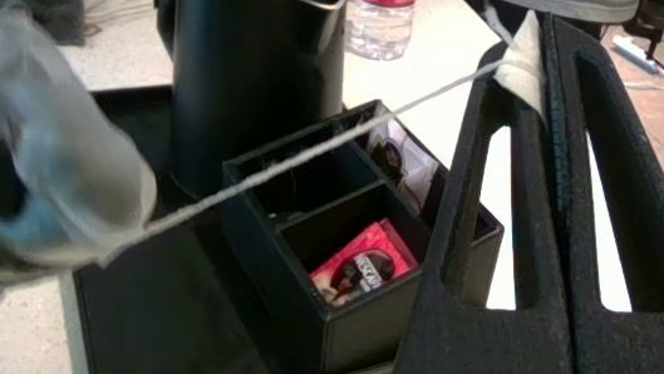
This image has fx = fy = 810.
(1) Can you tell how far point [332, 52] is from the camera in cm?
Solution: roughly 59.3 cm
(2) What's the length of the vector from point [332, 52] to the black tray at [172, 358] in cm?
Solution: roughly 22.9 cm
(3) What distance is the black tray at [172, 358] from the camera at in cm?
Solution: roughly 52.5 cm
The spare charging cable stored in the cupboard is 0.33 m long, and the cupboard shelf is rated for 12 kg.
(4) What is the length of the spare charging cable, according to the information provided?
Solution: The spare charging cable is 0.33 m long.
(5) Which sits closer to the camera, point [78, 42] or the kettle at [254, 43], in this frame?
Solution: the kettle at [254, 43]
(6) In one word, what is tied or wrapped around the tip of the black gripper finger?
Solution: String
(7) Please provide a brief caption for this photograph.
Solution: Gripper above a black hot-drinks tray
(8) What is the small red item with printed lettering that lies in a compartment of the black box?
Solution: A Nescafé coffee sachet
